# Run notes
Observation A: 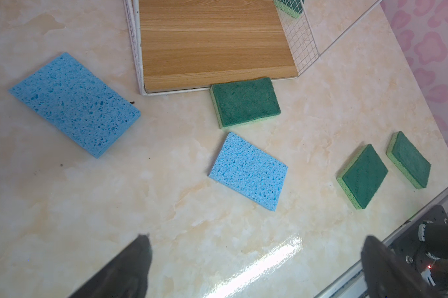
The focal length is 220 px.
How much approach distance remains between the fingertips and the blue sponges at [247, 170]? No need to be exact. Still 22 centimeters.
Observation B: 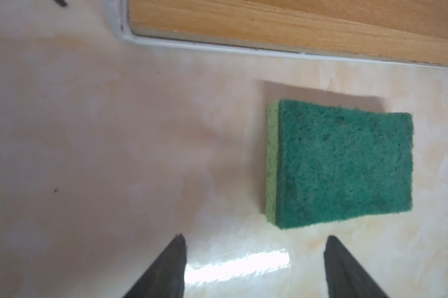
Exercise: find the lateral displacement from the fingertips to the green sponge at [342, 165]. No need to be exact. About 6 centimeters to the right.
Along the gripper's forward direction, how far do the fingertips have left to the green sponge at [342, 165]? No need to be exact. The green sponge at [342, 165]: 5 centimeters.
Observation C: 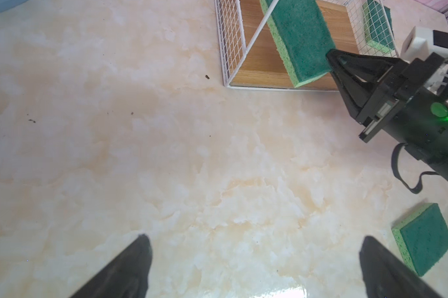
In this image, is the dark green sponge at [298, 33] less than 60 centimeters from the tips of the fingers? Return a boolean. True
